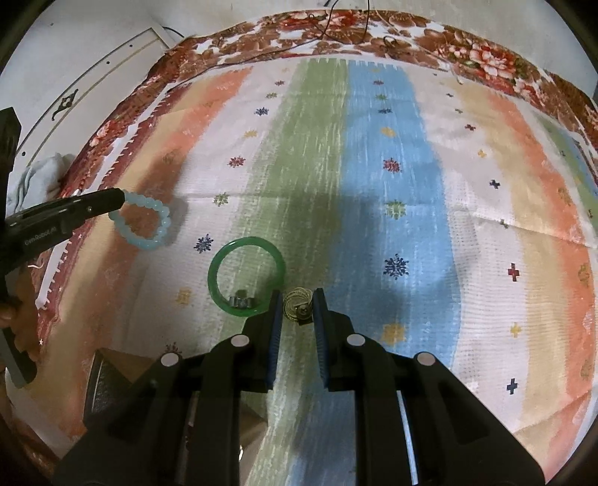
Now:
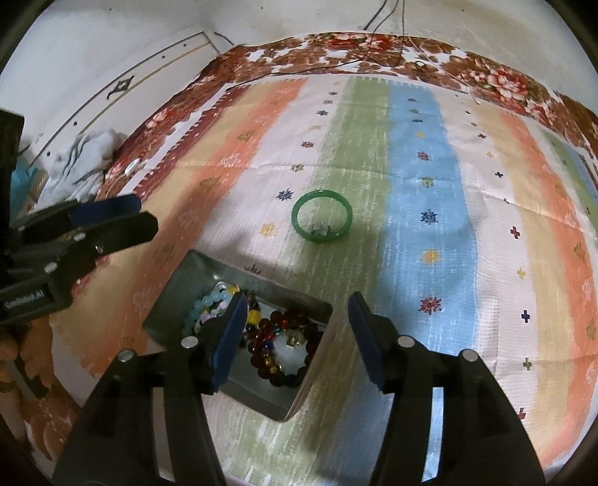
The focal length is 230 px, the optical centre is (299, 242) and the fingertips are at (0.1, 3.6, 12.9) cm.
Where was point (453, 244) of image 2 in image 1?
[427, 313]
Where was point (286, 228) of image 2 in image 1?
[204, 294]
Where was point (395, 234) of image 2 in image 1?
[345, 301]
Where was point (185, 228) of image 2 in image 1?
[110, 289]
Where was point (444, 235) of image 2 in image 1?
[415, 296]
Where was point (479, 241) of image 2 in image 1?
[465, 303]
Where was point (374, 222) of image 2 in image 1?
[315, 283]
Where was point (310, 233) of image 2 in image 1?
[231, 304]
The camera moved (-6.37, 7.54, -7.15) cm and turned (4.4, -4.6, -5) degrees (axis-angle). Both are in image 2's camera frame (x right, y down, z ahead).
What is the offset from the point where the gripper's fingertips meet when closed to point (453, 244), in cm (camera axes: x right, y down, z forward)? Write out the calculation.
Match in image 1: (427, 313)
Lens distortion: too large to triangulate
Estimated depth: about 22.0 cm
Right of the camera: about 17.7 cm
Down from the camera: about 0.2 cm
Offset = (right, down, depth) - fingertips = (17.7, 0.2, 22.0) - (0.1, 3.6, 12.9) = (17.6, -3.4, 9.1) cm
Would the fingertips close on that exact spot? no
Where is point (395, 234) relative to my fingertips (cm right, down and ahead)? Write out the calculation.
Match in image 1: (345, 301)
Lens distortion: small
With the camera's turn undone = (345, 301) rotated by (-4.4, 4.6, 5) degrees = (360, 326)
Shift in y = 326 - 234 = 92 px
Pixels from centre = 326 - 242 = 84 px
Depth = (focal length * move down - pixels from centre * move ahead) / shift = (230 * 7.54 - 84 * (-7.15)) / 92 = (1734.2 - (-600.6)) / 92 = 2334.8 / 92 = 25.4 cm
Right of the camera: about 11.4 cm
Down from the camera: about -0.9 cm
Offset = (right, down, depth) - fingertips = (11.4, -0.9, 25.4) - (0.1, 3.6, 12.9) = (11.3, -4.5, 12.5) cm
Would the fingertips close on that exact spot? no
